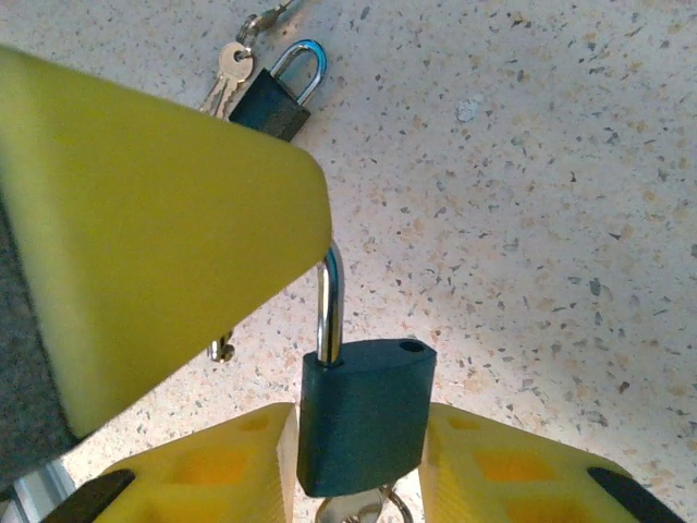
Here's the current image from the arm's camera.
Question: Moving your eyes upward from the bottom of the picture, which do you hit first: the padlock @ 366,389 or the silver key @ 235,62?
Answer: the padlock

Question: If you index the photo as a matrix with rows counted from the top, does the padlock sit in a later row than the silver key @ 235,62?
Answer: yes

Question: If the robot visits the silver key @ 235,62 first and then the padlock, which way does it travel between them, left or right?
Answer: right

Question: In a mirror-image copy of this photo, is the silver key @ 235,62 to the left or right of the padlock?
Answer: right

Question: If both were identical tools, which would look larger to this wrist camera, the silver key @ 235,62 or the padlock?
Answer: the padlock

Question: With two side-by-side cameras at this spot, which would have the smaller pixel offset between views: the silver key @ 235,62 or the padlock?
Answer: the silver key

